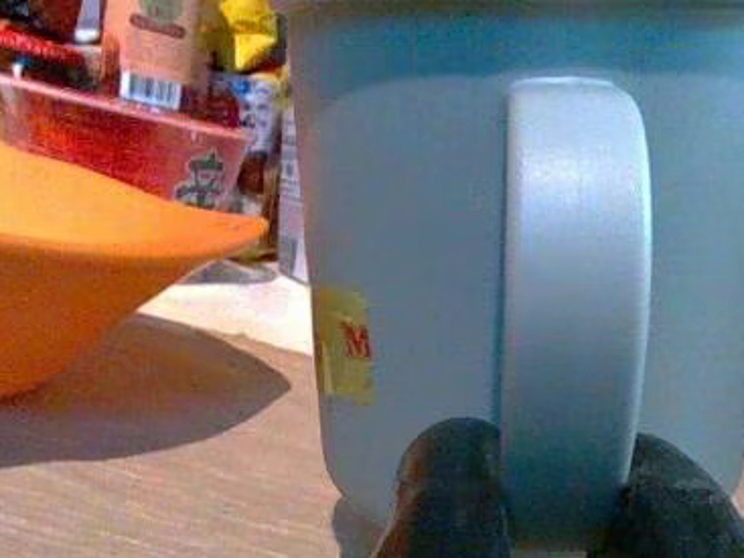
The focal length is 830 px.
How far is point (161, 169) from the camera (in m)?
0.410
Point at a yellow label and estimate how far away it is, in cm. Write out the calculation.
Location: (341, 313)
Edge pixels: (339, 289), (347, 398)
Size in pixels = sqrt((347 - 339)**2 + (398 - 289)**2) = 109 px
Physical size ~ 1.7 cm
Distance from the camera = focal length * physical size / size in pixels = 830 * 1.7 / 109 = 12.9 cm
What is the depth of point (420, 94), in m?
0.100
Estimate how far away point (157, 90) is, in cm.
44.4
